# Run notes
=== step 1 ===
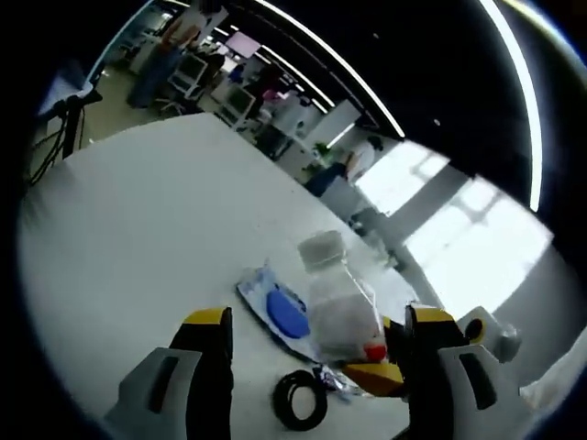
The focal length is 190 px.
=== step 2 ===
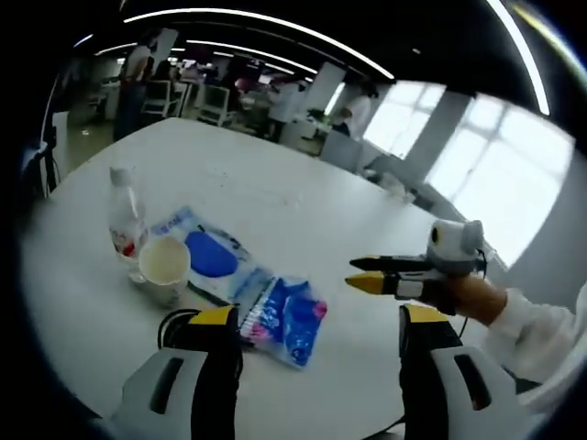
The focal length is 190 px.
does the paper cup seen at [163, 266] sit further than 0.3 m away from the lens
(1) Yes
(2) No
(2)
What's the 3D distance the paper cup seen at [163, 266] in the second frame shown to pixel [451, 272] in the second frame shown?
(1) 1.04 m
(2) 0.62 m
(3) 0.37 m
(3)
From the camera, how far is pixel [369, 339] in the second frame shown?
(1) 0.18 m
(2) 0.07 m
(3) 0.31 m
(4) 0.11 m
(3)
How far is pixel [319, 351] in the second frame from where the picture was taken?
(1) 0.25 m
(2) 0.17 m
(1)
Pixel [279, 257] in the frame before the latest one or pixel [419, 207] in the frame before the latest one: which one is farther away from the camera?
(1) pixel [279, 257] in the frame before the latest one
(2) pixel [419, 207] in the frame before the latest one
(2)
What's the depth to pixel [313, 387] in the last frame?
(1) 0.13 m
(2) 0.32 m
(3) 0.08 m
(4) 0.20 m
(4)
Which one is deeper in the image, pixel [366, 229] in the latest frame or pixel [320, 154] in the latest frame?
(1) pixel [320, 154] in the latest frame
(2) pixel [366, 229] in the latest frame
(1)
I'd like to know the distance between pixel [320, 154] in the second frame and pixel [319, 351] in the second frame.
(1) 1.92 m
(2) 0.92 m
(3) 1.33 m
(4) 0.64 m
(1)
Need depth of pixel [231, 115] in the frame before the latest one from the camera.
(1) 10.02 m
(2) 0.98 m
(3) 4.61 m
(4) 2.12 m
(4)
